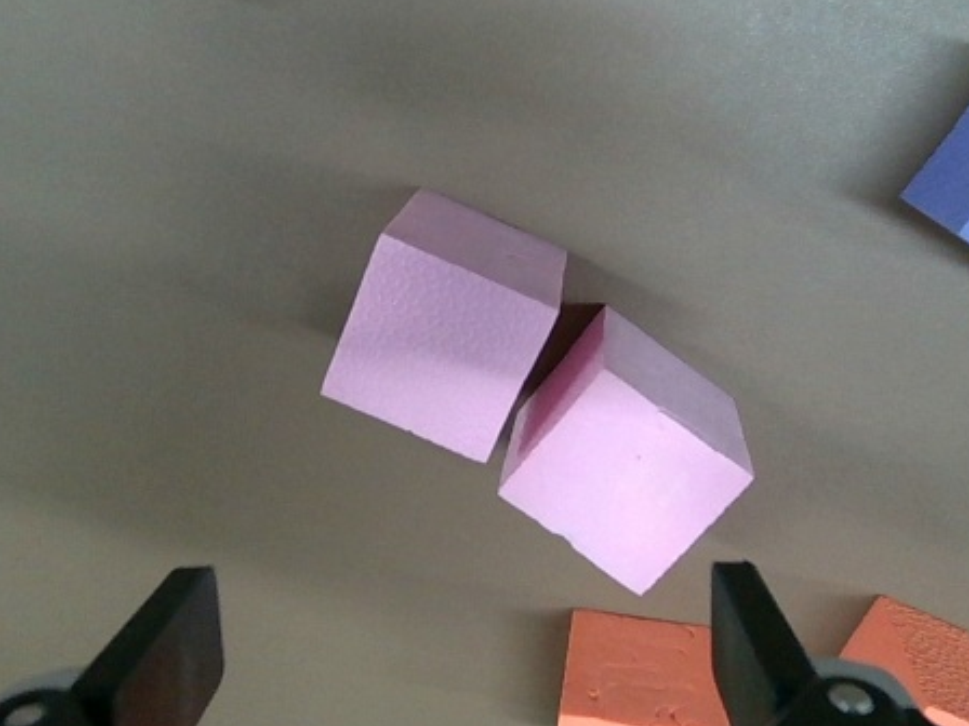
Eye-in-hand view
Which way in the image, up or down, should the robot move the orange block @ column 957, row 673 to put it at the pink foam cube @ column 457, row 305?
up

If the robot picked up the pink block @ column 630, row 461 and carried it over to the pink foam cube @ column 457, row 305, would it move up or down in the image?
up

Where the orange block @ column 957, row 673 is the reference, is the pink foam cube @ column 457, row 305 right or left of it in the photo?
left

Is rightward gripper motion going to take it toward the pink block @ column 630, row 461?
yep

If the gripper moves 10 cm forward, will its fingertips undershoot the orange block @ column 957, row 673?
yep

